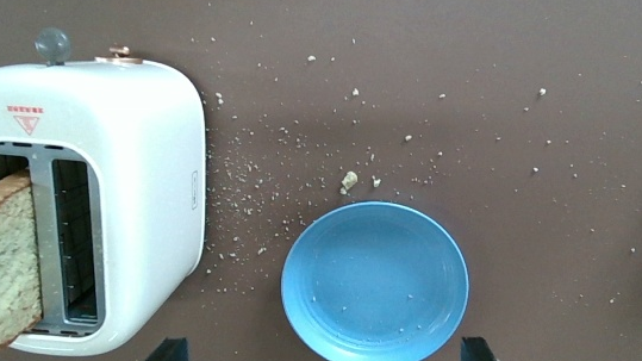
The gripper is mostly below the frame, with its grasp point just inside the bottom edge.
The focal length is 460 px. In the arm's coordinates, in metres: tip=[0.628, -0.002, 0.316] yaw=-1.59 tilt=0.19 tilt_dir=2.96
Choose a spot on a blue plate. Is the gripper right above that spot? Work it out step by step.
Blue plate: pixel (376, 274)
Where the gripper would land: (354, 148)
Gap right in the image: about 0.023 m
Gap up in the image: about -0.139 m
Image right, in the arm's axes = (cos(yaw), sin(yaw)) = (cos(-1.59), sin(-1.59)) = (-0.019, -1.000)
Image up, in the arm's axes = (-sin(yaw), cos(yaw)) = (1.000, -0.019)
Move = gap right * image right + gap up * image up = 0.023 * (-0.019, -1.000) + (-0.139) * (1.000, -0.019) = (-0.139, -0.020) m
New position = tip + move = (0.628, -0.002) + (-0.139, -0.020) = (0.489, -0.022) m
Length of the move = sqrt((-0.139)^2 + (-0.020)^2) = 0.140 m
Lined up (within 0.02 m)? 0.140 >= 0.02, so no
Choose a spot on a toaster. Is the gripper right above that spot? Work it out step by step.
Toaster: pixel (106, 131)
Where the gripper would land: (354, 148)
Gap right in the image: about -0.163 m
Gap up in the image: about 0.049 m
Image right, in the arm's axes = (cos(yaw), sin(yaw)) = (cos(-1.59), sin(-1.59)) = (-0.019, -1.000)
Image up, in the arm's axes = (-sin(yaw), cos(yaw)) = (1.000, -0.019)
Move = gap right * image right + gap up * image up = -0.163 * (-0.019, -1.000) + 0.049 * (1.000, -0.019) = (0.052, 0.162) m
New position = tip + move = (0.628, -0.002) + (0.052, 0.162) = (0.680, 0.160) m
Length of the move = sqrt(0.052^2 + 0.162^2) = 0.170 m
Lined up (within 0.02 m)? 0.170 >= 0.02, so no
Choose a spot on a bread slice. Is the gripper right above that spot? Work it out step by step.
Bread slice: pixel (6, 286)
Where the gripper would land: (354, 148)
Gap right in the image: about -0.233 m
Gap up in the image: about -0.052 m
Image right, in the arm's axes = (cos(yaw), sin(yaw)) = (cos(-1.59), sin(-1.59)) = (-0.019, -1.000)
Image up, in the arm's axes = (-sin(yaw), cos(yaw)) = (1.000, -0.019)
Move = gap right * image right + gap up * image up = -0.233 * (-0.019, -1.000) + (-0.052) * (1.000, -0.019) = (-0.048, 0.234) m
New position = tip + move = (0.628, -0.002) + (-0.048, 0.234) = (0.580, 0.232) m
Length of the move = sqrt((-0.048)^2 + 0.234^2) = 0.239 m
Lined up (within 0.02 m)? 0.239 >= 0.02, so no
